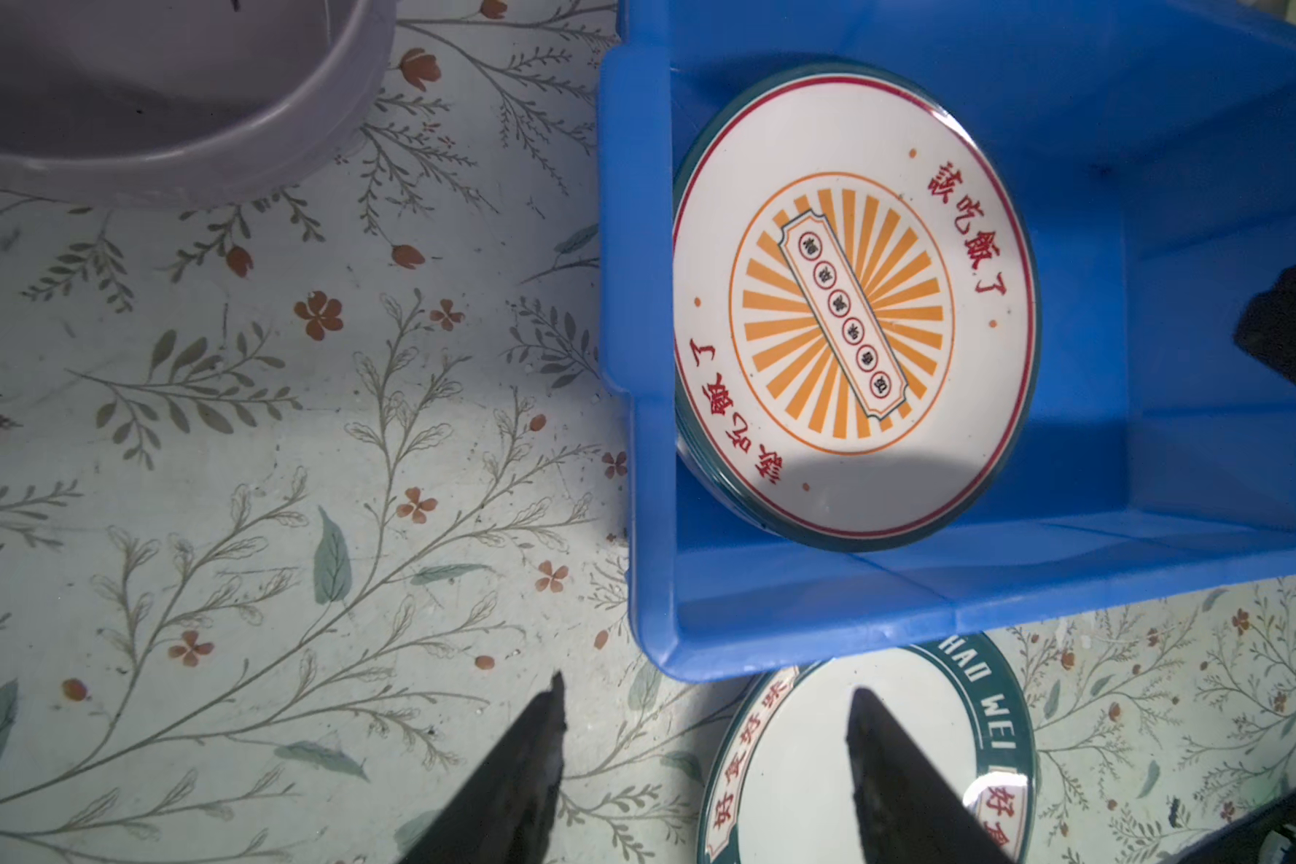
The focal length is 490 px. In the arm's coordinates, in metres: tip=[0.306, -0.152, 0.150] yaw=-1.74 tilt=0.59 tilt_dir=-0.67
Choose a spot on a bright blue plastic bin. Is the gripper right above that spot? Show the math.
Bright blue plastic bin: pixel (1154, 119)
Going straight down, the gripper lands at: (648, 643)
Gap right in the image ≈ 0.290 m
Gap up in the image ≈ 0.220 m
Image right, in the arm's axes = (cos(yaw), sin(yaw)) = (cos(-1.74), sin(-1.74)) = (-0.168, -0.986)
Image up, in the arm's axes = (-sin(yaw), cos(yaw)) = (0.986, -0.168)
Move = gap right · image right + gap up · image up = 0.290 · (-0.168, -0.986) + 0.220 · (0.986, -0.168) = (0.168, -0.323) m
Goal = tip + move = (0.306, -0.152) + (0.168, -0.323) = (0.474, -0.475) m
Distance to move = √(0.168² + (-0.323)²) = 0.364 m
Lined up (within 0.02 m)? 0.364 ≥ 0.02, so no
